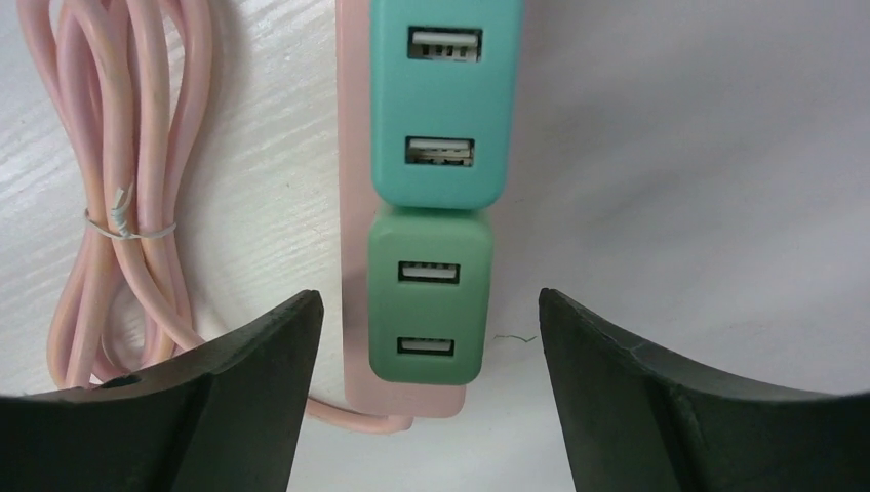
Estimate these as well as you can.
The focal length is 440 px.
The horizontal offset in the image from the tool tip to the teal plug at pixel (441, 97) is 0.3 centimeters right.
The horizontal offset in the image from the tool tip to the strip at pixel (354, 309) is 2.5 centimeters left.
The horizontal offset in the image from the tool tip to the end green plug at pixel (429, 309) is 0.1 centimeters right.
The teal plug at pixel (441, 97) sits 7.7 centimeters from the camera.
The camera is separated from the end green plug at pixel (429, 309) by 9.3 centimeters.
